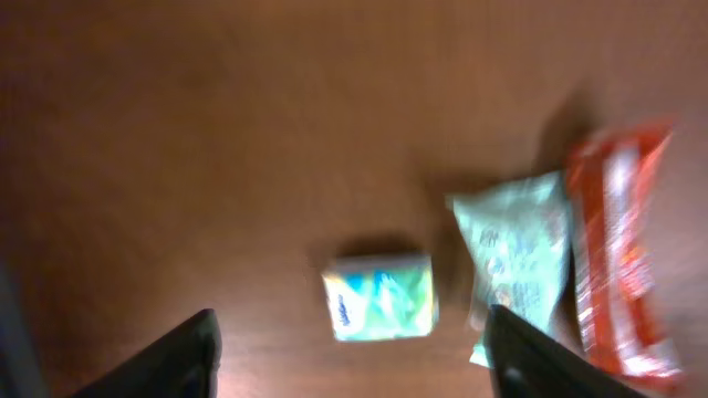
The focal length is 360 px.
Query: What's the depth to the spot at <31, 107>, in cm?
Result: 30.5 cm.
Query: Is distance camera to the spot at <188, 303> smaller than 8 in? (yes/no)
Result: No.
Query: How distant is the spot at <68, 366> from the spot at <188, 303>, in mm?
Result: 151 mm.
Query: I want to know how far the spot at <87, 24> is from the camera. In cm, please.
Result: 28.7 cm.
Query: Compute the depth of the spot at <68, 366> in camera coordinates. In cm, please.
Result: 34.2 cm.
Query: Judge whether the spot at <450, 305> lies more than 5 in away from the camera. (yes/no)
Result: Yes.
